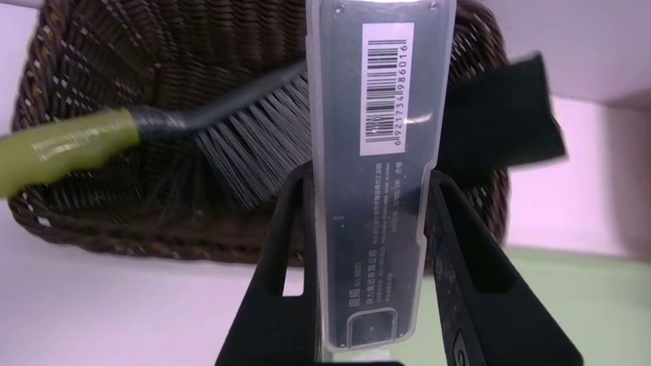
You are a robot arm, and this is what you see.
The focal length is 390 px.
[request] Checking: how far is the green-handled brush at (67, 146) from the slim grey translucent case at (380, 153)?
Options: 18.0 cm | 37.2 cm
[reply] 18.0 cm
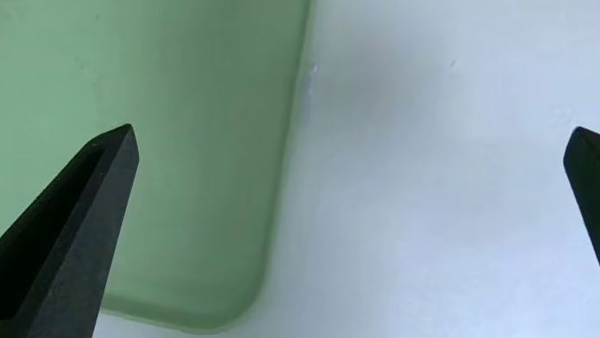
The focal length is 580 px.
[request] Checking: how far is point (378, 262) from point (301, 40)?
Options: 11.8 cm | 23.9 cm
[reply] 11.8 cm
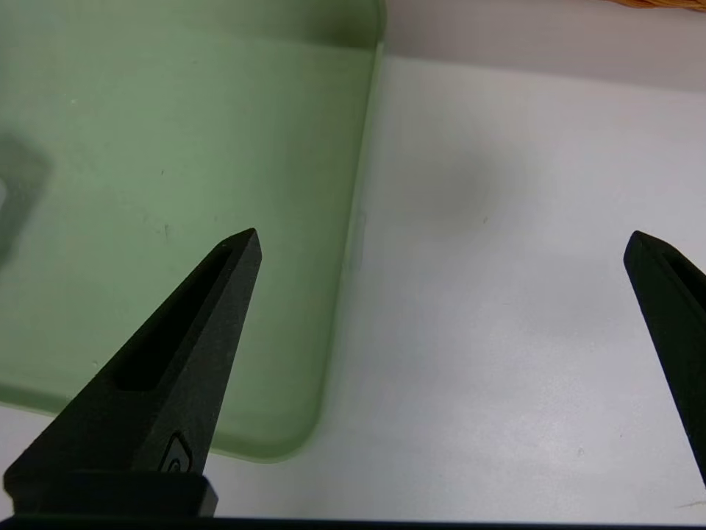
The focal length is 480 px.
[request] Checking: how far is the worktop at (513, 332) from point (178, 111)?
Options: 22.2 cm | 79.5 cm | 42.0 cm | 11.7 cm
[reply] 22.2 cm
